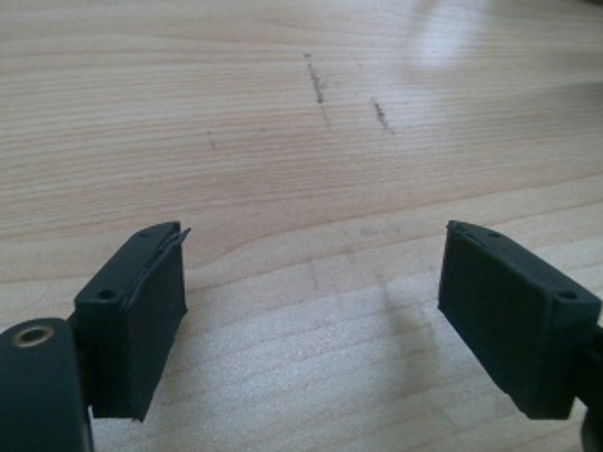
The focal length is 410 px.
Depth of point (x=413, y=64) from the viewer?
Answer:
Looks like 6.8 in.
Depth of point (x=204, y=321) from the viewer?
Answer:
Looks like 4.3 in.
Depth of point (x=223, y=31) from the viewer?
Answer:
Looks like 6.8 in.
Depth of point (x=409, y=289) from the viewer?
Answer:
Looks like 4.7 in.
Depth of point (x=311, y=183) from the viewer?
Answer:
Looks like 5.4 in.
